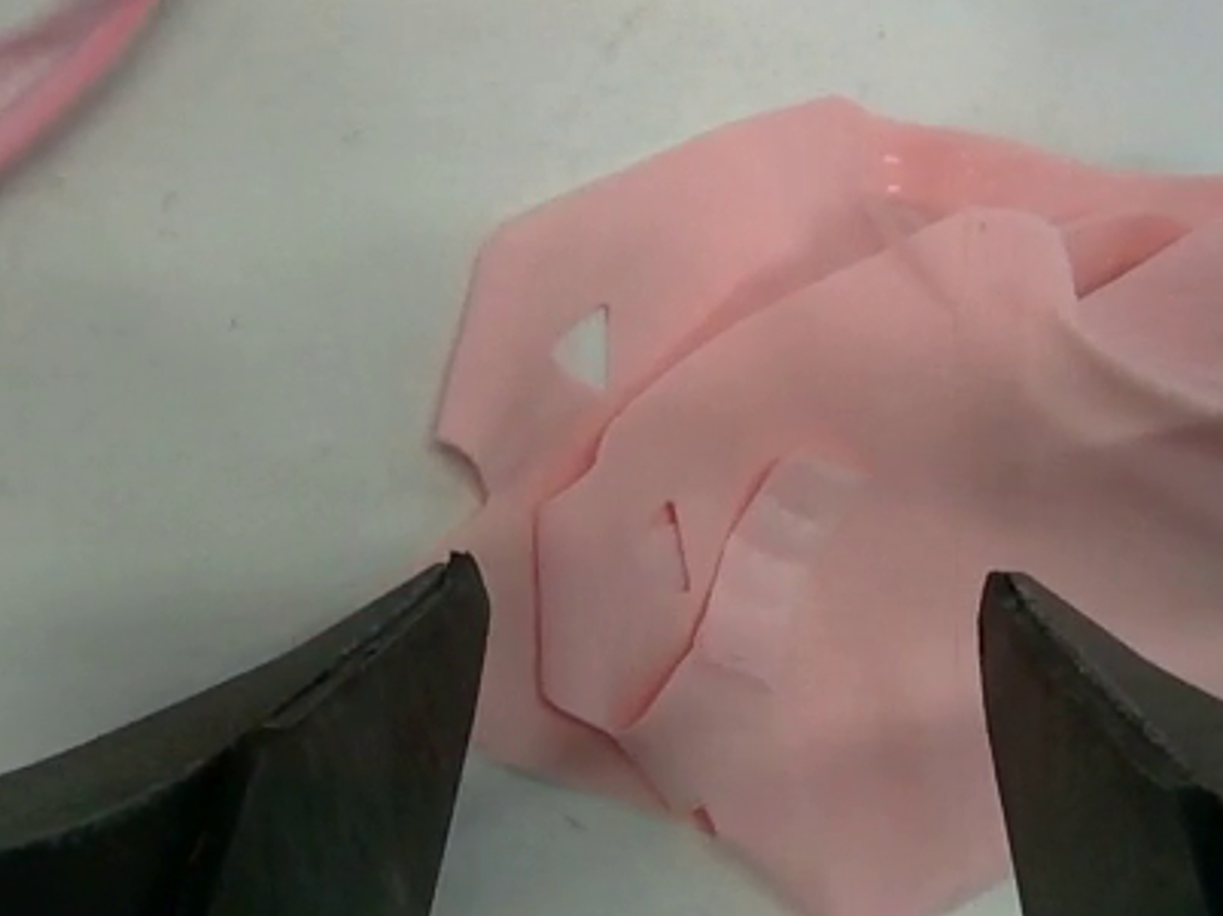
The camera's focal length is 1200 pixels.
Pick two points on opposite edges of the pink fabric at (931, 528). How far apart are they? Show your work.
Real size ≈ 18.5 cm
Endpoints: (883, 123), (975, 893)
Apparent size = √((975 - 883)² + (893 - 123)²) = 775 px
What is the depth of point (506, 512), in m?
0.21
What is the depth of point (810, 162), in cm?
26.2
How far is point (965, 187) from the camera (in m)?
0.29
